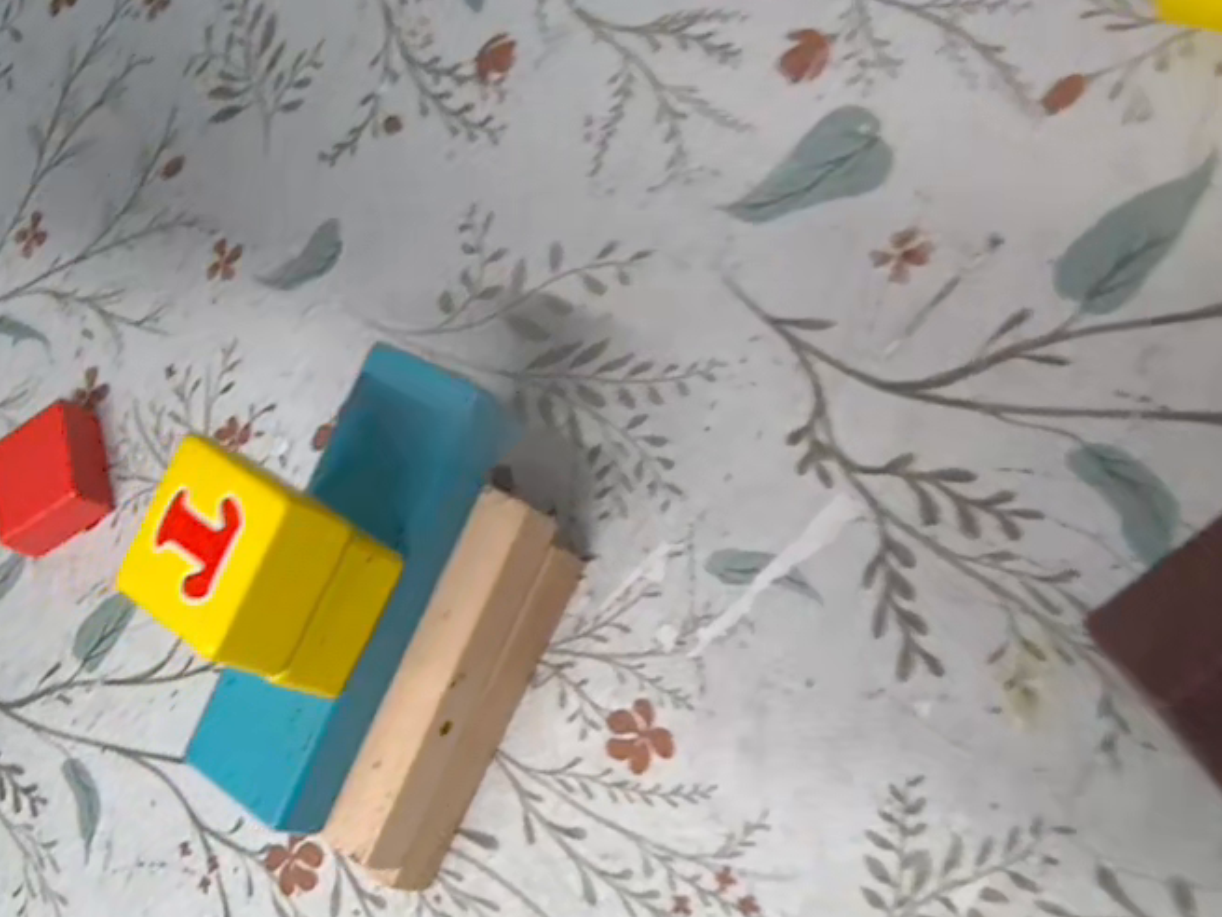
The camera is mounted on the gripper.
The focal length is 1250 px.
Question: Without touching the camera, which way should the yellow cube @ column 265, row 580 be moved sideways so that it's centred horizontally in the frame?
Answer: Right

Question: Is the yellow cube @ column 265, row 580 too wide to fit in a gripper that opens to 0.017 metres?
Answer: Yes

